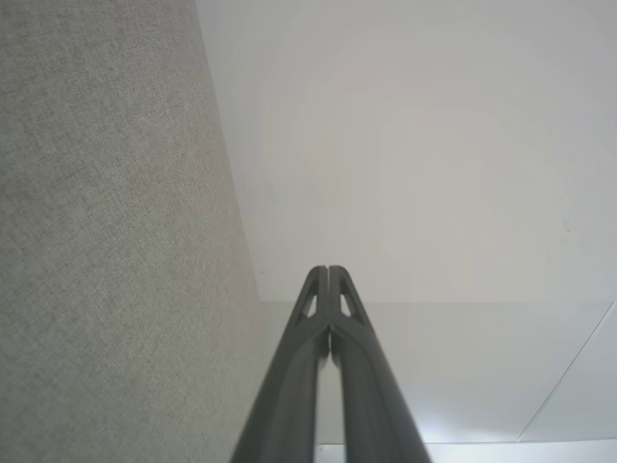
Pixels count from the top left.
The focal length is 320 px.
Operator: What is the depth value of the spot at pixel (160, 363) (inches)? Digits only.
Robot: 9
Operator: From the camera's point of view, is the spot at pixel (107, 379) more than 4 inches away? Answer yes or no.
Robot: yes
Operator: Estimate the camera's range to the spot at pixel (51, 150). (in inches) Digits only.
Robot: 6
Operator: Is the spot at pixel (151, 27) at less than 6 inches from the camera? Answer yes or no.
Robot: no
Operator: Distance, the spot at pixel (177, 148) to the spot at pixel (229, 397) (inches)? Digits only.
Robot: 11
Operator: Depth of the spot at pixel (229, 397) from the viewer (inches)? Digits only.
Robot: 15
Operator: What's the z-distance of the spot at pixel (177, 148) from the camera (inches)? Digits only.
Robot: 10
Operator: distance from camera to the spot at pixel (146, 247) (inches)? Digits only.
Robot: 8
